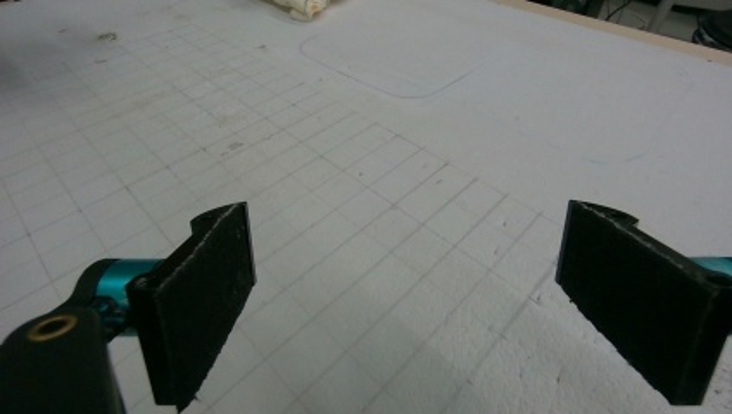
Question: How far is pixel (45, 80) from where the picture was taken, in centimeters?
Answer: approx. 29.6cm

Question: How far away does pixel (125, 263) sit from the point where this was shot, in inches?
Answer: approx. 3.0in

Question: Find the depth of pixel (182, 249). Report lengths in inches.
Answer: approx. 2.9in

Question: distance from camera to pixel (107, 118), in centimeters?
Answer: approx. 25.7cm

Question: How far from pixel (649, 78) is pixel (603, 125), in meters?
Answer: approx. 0.090m

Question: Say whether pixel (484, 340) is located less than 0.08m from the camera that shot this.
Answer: no

